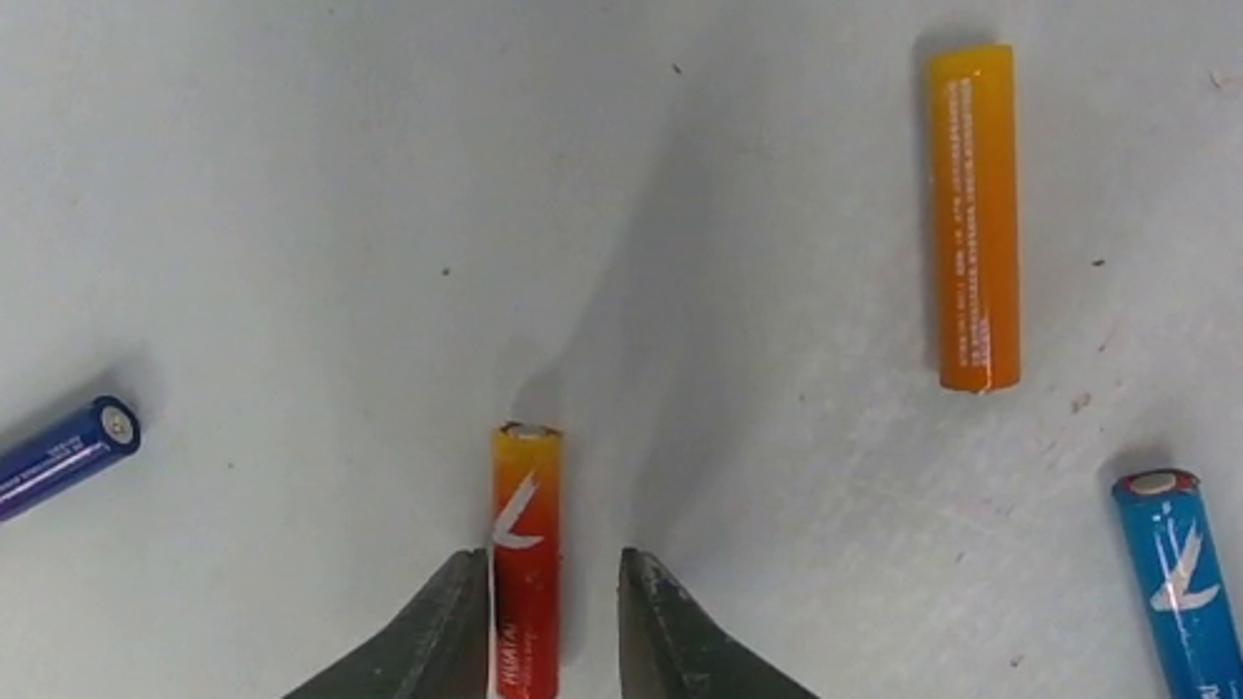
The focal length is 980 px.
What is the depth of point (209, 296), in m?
0.149
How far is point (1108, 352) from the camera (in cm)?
13.2
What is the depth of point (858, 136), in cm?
13.0
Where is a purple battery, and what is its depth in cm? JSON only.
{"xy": [88, 442], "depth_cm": 15.0}
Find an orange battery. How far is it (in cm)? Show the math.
Position in the image: (968, 81)
Edges: (970, 49), (980, 392)
Size in the image = √((980 − 970)² + (392 − 49)²) = 343 px
True size ≈ 4.2 cm
Depth = focal length × true size ÷ size in the image = 980 × 4.2 ÷ 343 = 12.0 cm
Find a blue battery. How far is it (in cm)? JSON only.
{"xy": [1159, 504], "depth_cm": 12.9}
